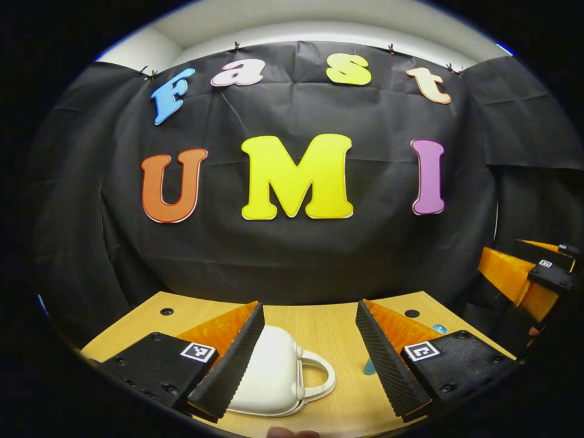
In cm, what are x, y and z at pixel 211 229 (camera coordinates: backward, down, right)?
(-57.5, 3.5, -25.7)

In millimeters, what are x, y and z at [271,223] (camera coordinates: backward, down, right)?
(-564, 15, -60)

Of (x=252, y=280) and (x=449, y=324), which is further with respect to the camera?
(x=252, y=280)

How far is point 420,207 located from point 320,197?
1.121ft

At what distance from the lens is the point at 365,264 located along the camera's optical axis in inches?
22.17

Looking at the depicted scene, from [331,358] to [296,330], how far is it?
137mm

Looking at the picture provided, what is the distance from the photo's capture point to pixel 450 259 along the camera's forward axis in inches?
21.43

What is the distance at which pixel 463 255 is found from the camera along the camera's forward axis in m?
0.54

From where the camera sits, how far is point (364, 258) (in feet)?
1.84

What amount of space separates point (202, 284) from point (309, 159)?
0.59m

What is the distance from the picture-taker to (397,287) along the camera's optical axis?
0.56m

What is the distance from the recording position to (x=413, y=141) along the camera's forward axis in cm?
52.3

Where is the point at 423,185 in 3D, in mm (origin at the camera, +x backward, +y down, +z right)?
(-532, -130, 437)

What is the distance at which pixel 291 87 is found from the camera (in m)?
0.54

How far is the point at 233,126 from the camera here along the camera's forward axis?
1.839 ft

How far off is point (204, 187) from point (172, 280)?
41.6 cm

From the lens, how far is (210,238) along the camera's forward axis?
0.58 meters

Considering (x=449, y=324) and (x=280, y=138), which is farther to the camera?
(x=280, y=138)

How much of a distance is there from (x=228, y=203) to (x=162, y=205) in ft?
0.90

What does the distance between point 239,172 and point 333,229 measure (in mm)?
345

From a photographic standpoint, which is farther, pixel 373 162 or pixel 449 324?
pixel 373 162
